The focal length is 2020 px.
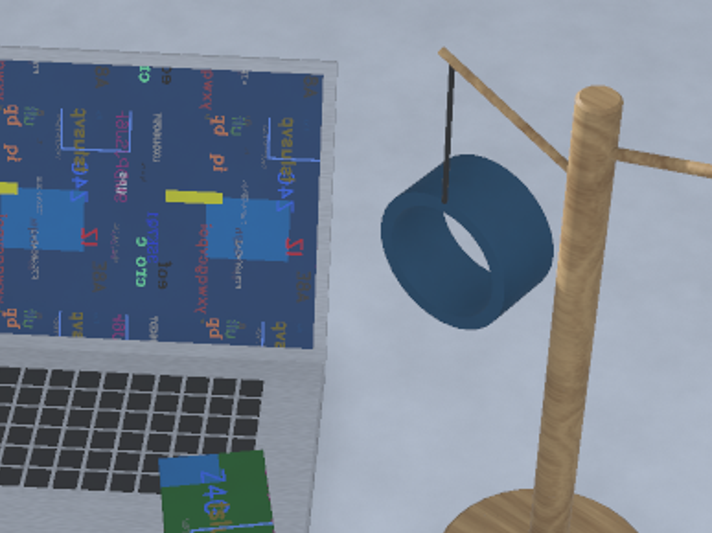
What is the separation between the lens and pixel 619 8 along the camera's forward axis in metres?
1.79

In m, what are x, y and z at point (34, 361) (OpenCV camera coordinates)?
(-0.227, 0.067, 1.426)

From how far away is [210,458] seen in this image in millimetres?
1139

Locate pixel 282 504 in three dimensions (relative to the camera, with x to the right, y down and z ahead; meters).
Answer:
(-0.048, 0.157, 1.327)

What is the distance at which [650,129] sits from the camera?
1.66m

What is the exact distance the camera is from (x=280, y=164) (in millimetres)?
1402

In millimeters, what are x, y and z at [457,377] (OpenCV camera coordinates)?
(72, 79, 1436)

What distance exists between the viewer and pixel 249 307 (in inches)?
56.01

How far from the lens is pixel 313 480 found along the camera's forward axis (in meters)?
1.35

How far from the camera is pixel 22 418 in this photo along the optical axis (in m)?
1.38

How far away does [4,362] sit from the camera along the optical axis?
1424mm

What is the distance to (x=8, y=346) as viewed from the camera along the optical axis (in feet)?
4.71
